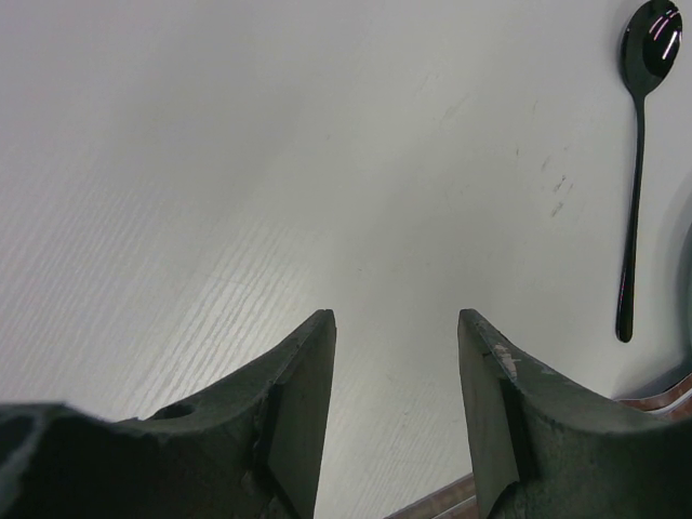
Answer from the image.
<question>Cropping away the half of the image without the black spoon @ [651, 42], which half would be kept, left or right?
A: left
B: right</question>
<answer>B</answer>
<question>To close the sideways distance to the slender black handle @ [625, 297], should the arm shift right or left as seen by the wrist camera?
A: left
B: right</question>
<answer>B</answer>
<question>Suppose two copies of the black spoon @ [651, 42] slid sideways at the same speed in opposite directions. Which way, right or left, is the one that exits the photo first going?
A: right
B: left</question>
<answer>A</answer>
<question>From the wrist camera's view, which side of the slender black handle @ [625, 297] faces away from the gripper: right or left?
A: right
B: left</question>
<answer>A</answer>
